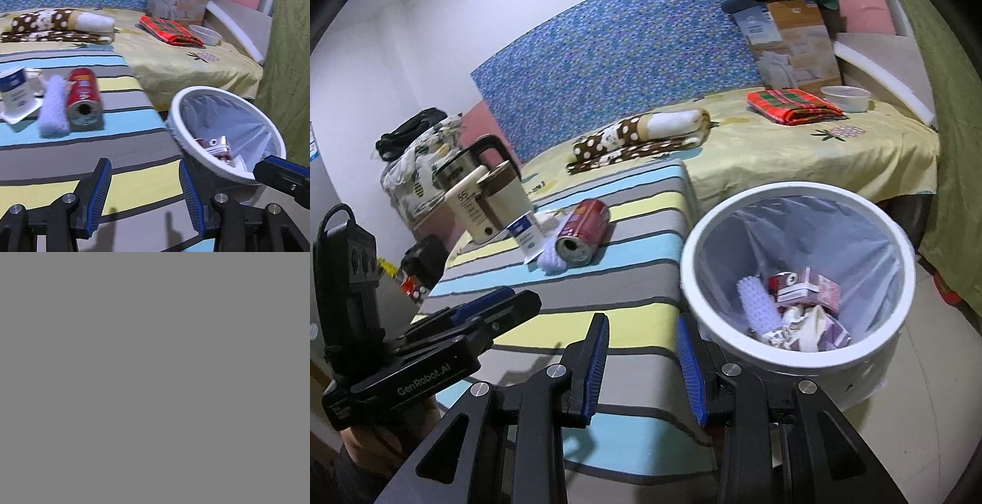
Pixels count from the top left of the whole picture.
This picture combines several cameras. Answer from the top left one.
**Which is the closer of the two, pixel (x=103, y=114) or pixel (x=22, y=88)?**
Pixel (x=22, y=88).

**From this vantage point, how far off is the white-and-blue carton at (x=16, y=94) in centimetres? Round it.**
Roughly 18 centimetres.

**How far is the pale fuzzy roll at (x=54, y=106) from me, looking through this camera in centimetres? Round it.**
Roughly 21 centimetres.

